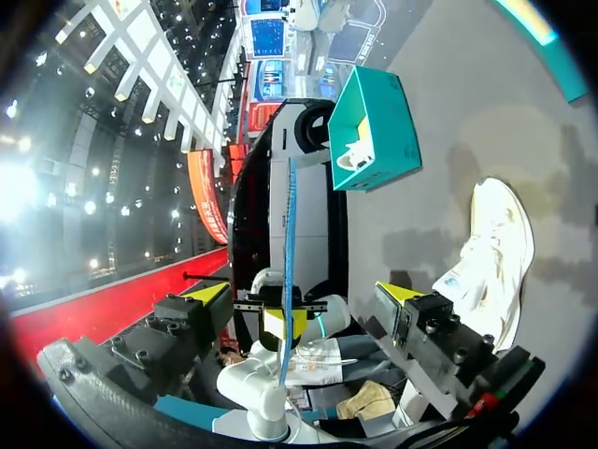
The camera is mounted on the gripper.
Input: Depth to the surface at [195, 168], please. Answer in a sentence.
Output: From the lens, the surface at [195, 168] is about 5.9 m away.
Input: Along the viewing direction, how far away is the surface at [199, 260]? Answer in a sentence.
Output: The camera's distance to the surface at [199, 260] comes out to 6.1 m.
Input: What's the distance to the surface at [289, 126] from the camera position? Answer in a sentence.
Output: The distance from the camera to the surface at [289, 126] is 2.8 m.
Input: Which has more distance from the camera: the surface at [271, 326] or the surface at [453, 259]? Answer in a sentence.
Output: Of the surface at [453, 259] and the surface at [271, 326], the one farther from the camera is the surface at [453, 259].
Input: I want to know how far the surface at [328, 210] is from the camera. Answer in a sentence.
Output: The range from the camera to the surface at [328, 210] is 2.7 m.
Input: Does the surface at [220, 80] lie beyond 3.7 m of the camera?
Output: Yes.
